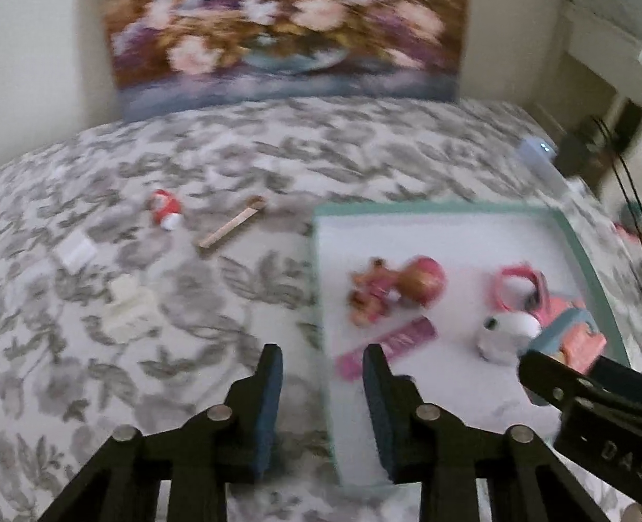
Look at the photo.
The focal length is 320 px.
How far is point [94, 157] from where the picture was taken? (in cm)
Around 40.9 centimetres
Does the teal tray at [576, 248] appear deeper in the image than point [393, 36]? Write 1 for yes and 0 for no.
0
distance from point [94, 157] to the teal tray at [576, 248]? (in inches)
Around 27.3 inches
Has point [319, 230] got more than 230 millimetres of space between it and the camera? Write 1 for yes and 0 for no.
1
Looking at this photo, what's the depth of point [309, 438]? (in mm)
Around 203 millimetres
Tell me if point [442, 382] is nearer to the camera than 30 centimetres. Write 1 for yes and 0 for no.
1
